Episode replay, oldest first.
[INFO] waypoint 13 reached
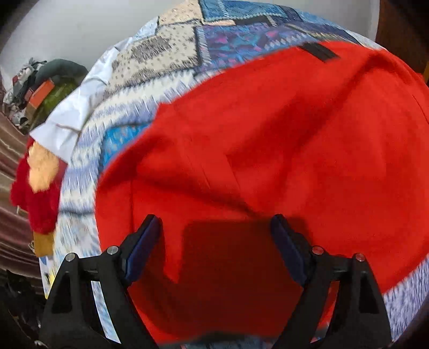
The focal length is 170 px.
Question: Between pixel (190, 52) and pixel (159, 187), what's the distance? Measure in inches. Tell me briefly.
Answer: Estimated: 11.1 inches.

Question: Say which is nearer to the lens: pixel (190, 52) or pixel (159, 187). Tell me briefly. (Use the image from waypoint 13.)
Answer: Pixel (159, 187) is in front.

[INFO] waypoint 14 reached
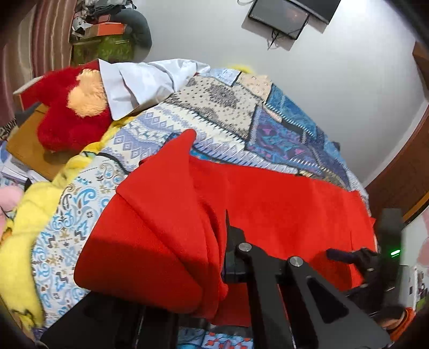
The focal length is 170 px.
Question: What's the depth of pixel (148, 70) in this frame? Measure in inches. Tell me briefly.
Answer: Estimated at 15.8 inches.

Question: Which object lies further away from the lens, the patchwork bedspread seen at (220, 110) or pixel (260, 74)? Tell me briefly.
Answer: Pixel (260, 74) sits farther back.

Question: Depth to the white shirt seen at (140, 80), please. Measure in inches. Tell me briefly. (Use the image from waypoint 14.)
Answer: I'd say 14.3 inches.

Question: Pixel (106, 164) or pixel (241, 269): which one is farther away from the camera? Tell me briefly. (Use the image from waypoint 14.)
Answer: It would be pixel (106, 164).

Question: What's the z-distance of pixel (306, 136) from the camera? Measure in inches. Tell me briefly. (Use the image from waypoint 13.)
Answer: That's 4.9 inches.

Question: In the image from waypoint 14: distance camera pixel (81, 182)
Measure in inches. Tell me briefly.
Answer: I'd estimate 5.7 inches.

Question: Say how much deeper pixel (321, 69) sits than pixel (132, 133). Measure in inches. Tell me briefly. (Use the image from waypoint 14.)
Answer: Around 28.4 inches, I think.

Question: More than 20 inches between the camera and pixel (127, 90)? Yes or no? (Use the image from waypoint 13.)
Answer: no

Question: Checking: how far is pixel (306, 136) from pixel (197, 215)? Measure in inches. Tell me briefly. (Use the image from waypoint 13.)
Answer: I get 4.4 inches.

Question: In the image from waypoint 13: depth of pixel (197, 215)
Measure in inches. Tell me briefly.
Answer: Close to 4.8 inches.

